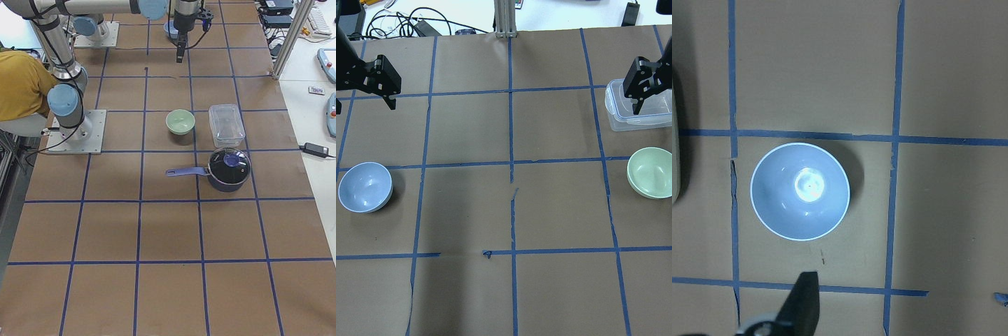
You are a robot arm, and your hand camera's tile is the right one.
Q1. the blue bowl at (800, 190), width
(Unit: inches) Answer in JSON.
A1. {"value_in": 5.3}

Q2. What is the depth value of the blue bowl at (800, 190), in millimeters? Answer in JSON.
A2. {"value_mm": 501}

